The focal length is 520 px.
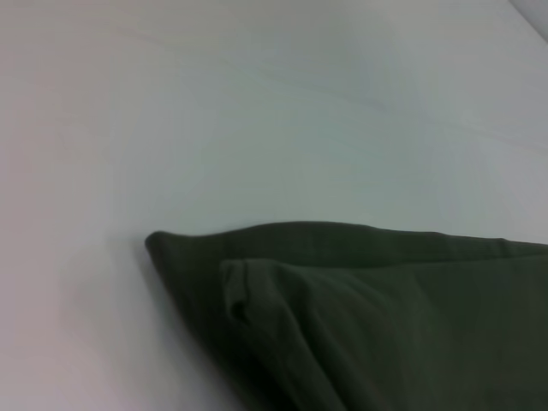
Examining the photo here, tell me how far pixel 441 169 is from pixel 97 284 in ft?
0.959

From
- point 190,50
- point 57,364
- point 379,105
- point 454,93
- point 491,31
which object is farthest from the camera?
point 491,31

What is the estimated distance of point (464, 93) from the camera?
0.546 m

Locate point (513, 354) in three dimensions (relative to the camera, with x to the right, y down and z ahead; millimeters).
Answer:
(139, 83, 299)

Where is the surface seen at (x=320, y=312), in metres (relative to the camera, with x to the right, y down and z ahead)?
(0.024, 0.047, 0.235)

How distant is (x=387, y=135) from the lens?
1.307 ft

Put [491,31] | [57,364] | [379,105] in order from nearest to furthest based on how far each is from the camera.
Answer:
[57,364] < [379,105] < [491,31]

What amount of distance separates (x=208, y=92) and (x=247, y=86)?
0.117ft

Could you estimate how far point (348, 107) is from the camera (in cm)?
39.7

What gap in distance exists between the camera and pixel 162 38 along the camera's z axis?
330 millimetres

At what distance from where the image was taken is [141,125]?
0.268m

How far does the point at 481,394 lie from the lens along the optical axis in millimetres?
269

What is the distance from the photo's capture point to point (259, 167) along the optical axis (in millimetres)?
294

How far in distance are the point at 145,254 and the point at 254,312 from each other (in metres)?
0.052

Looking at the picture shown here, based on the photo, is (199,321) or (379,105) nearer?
(199,321)

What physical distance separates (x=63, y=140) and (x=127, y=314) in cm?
8.9

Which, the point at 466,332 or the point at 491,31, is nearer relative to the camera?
the point at 466,332

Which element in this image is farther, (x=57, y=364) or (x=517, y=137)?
(x=517, y=137)

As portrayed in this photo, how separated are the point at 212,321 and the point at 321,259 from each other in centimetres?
7.7

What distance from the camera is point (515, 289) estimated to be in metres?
0.339

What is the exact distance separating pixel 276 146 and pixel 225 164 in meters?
0.047

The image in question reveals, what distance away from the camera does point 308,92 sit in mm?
380

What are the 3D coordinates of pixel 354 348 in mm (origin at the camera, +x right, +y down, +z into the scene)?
(39, 63, 236)
